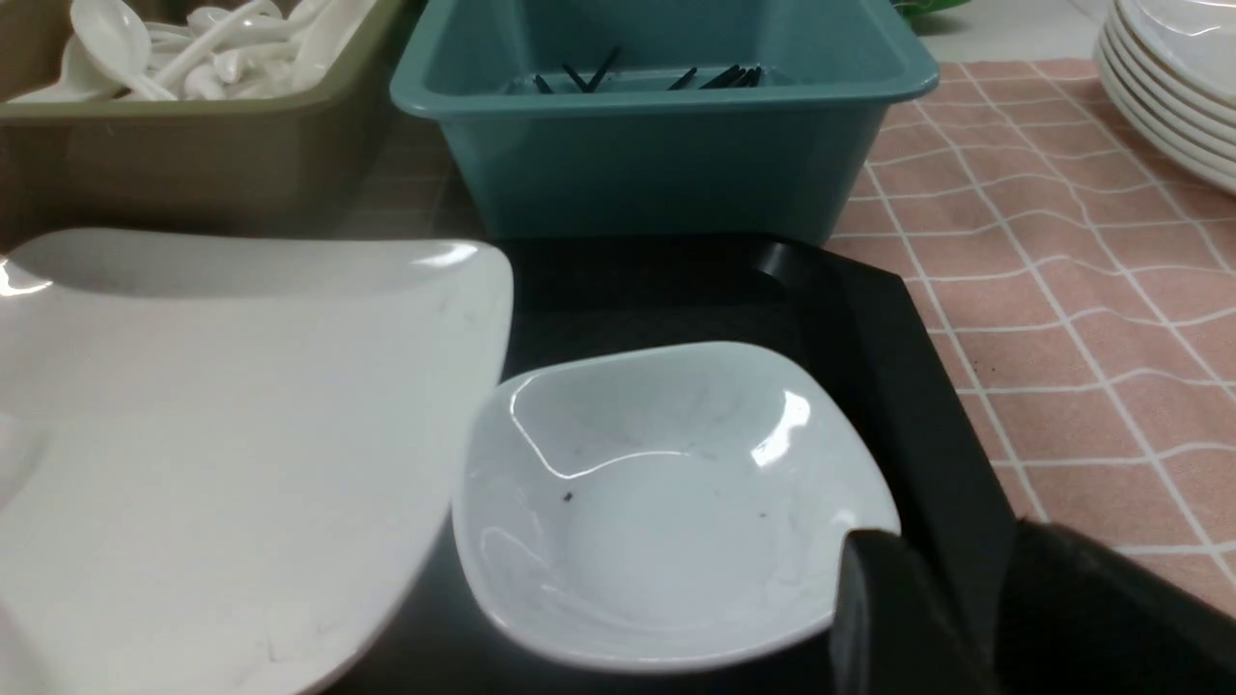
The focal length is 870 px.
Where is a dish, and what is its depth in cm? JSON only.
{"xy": [671, 486], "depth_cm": 30.9}
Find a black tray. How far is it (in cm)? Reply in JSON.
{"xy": [615, 295], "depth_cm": 40.4}
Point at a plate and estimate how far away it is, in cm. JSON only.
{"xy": [251, 377], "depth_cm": 36.1}
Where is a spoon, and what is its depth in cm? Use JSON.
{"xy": [118, 46], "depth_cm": 50.3}
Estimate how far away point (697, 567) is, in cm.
28.2
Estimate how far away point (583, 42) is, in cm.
60.3
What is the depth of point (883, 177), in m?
0.486
